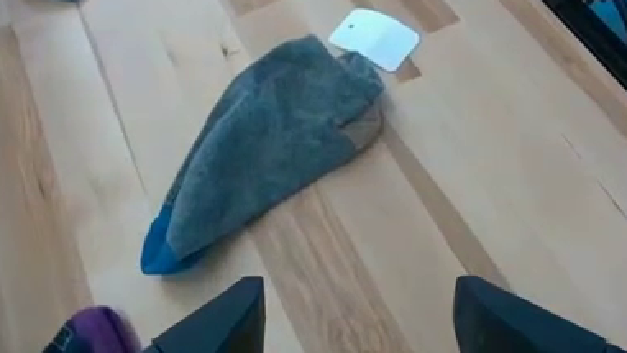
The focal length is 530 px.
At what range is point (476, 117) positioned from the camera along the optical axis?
0.306m

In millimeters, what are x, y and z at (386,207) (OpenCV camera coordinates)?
(39, 17, 282)

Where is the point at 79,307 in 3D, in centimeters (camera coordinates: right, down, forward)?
(-11.9, 6.7, 26.4)

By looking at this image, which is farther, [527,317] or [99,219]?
[99,219]

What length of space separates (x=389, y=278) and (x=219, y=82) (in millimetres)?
158

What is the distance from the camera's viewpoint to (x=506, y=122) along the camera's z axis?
0.998 ft

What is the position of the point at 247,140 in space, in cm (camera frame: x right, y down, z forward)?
(-3.5, -1.8, 27.8)

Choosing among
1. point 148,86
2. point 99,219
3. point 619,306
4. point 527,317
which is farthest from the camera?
point 148,86

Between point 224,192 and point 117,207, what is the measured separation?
6.7 cm

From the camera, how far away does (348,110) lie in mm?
284

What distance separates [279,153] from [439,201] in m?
0.088

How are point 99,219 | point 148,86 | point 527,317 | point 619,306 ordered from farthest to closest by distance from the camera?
point 148,86 > point 99,219 > point 619,306 > point 527,317

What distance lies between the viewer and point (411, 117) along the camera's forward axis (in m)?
0.309

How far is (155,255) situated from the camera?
0.256m

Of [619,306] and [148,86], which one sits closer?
[619,306]

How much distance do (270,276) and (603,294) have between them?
6.43 inches

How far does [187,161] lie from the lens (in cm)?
29.3

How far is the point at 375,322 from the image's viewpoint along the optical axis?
25.3cm

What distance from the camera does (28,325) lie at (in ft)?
0.857

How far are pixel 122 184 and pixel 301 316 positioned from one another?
12.7cm

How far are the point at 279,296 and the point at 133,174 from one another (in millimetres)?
111

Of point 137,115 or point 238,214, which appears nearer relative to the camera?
point 238,214

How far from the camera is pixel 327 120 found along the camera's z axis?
283 mm
